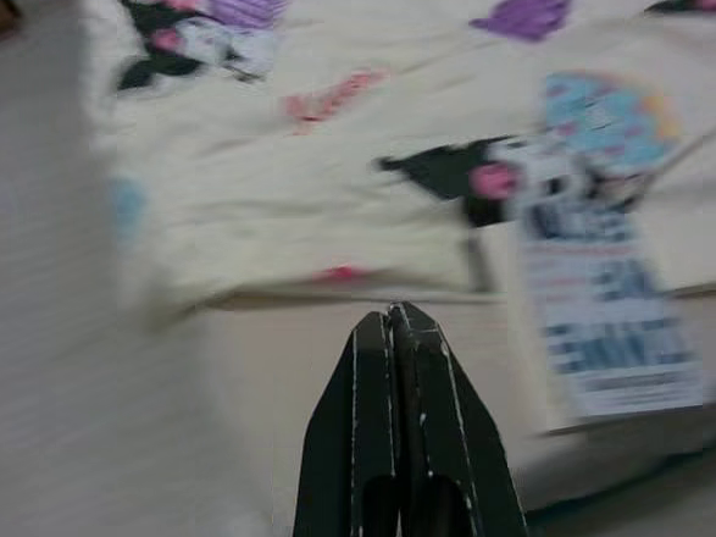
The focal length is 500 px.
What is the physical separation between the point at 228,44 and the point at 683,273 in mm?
542

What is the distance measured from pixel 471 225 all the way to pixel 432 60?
21.9 centimetres

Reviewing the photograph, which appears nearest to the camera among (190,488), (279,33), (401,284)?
(401,284)

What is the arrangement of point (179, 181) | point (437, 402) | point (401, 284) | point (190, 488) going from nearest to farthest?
point (437, 402) < point (401, 284) < point (179, 181) < point (190, 488)

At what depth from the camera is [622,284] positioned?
43.4cm

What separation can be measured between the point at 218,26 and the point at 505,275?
461 millimetres

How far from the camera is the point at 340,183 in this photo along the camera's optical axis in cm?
48.4

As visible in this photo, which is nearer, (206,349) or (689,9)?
(206,349)

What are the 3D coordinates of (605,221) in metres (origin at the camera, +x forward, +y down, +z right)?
(0.463, -0.043, 0.230)

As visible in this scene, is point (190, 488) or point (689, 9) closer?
point (689, 9)

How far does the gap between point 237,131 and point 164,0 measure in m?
0.26

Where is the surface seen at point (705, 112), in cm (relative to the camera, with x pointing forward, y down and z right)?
(50.0, -15.5, 34.7)

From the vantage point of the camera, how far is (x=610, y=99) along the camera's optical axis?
514mm

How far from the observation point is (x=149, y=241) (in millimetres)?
498

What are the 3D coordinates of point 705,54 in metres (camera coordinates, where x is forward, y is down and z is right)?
(0.548, -0.233, 0.379)

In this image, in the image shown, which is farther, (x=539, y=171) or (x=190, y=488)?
(x=190, y=488)

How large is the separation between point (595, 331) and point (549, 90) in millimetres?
266

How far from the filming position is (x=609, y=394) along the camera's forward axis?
0.38 m

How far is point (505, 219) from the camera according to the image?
1.555 ft

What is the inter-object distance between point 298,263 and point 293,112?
18.3 centimetres

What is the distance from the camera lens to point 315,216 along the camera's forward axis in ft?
1.55

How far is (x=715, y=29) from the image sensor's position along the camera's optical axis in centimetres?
57.0

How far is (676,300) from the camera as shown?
1.458ft
